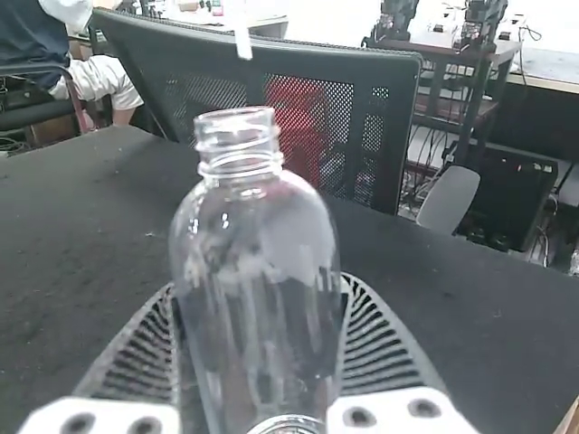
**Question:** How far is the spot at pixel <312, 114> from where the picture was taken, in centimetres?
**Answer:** 52.9 cm

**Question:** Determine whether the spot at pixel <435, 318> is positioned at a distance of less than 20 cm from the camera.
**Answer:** no

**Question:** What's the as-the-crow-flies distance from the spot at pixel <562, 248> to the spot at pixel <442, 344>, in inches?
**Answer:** 71.2 in

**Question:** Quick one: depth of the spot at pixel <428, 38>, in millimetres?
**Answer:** 1204 mm

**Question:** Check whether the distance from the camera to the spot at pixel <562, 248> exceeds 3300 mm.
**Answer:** no

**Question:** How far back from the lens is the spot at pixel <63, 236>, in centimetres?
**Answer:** 46.0 cm

